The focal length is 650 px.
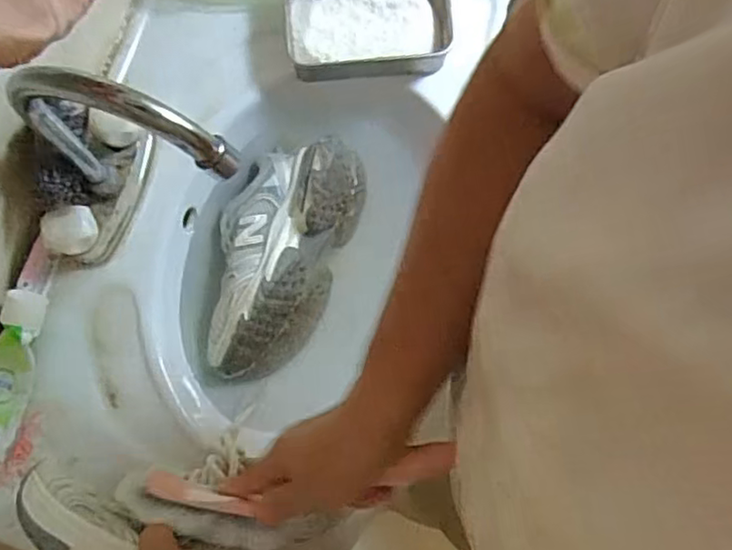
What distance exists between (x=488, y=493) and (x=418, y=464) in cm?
10.7

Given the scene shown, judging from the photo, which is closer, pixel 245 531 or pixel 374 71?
pixel 245 531

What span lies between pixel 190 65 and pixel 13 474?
15.29 inches

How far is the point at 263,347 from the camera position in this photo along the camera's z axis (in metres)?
0.579

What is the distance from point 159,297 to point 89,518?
0.680ft

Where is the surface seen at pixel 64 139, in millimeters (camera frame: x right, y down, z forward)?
(-218, -98, 456)

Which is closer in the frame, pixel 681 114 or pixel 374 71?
pixel 681 114

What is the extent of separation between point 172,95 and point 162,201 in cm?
10.3

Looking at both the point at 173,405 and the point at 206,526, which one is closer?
the point at 206,526

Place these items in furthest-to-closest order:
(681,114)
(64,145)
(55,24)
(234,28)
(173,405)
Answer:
(234,28), (173,405), (64,145), (55,24), (681,114)

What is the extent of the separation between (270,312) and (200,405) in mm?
102

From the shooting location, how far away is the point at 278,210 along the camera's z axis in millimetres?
589

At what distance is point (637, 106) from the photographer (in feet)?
0.595

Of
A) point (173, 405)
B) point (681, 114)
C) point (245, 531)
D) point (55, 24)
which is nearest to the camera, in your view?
point (681, 114)

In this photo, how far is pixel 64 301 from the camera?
1.762 ft

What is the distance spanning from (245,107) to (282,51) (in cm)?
6.1

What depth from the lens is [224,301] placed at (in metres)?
0.574

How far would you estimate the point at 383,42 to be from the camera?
575 mm

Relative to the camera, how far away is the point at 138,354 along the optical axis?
550 millimetres

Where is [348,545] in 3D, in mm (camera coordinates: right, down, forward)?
(-13, 192, 460)

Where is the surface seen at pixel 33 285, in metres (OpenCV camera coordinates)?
(-0.281, 0.009, 0.531)

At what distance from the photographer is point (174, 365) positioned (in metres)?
0.564

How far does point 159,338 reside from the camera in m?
0.565
